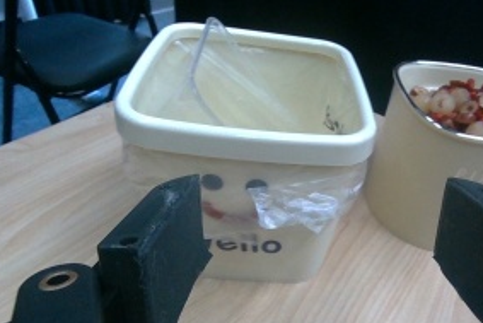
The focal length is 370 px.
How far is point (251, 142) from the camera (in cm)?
20.3
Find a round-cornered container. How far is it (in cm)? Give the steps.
Position in the image: (282, 176)
Opposite edges: (124, 139), (364, 171)
Apparent span = sqrt((364 - 124)^2 + (171 - 139)^2) = 242 px
Physical span: about 14.3 cm
Distance from the camera = focal length * physical span / apparent span = 370 * 14.3 / 242 = 21.9 cm
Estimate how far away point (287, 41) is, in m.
0.315
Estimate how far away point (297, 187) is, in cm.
22.5
